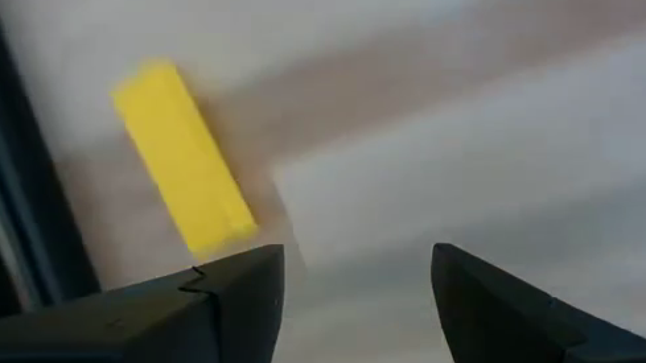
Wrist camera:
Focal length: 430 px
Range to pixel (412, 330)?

6.4 in.

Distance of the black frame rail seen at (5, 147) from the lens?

7.5 in.

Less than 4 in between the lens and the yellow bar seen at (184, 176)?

No.

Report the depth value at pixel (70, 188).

7.8 in.

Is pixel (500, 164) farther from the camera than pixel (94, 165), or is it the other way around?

Pixel (94, 165).

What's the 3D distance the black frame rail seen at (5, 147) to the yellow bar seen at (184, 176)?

3.5 in.

